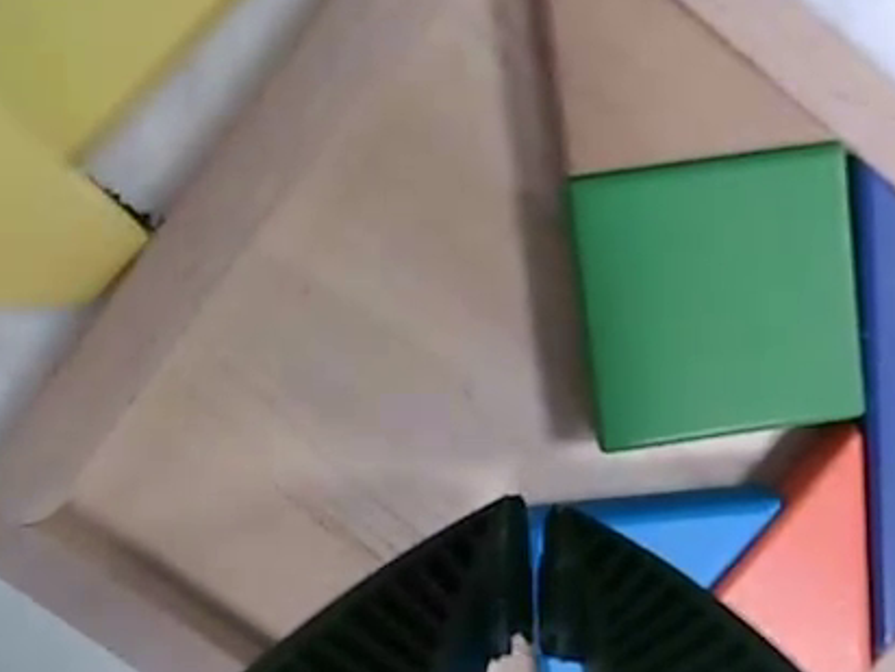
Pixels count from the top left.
### What's the camera depth reading for the small light-blue triangle seen at <694, 533>? In cm, please. Digits only.
12.9

### I'd like to know the width of the green square. In cm, please. Digits only.
3.5

### Give an estimate of the distance between the square wooden tray seen at <233, 198> and the green square seen at <715, 294>. In cm, please. Digits only.
6.2

### Estimate how far from the lens the orange triangle seen at <817, 557> is. In cm, please. Digits only.
13.0

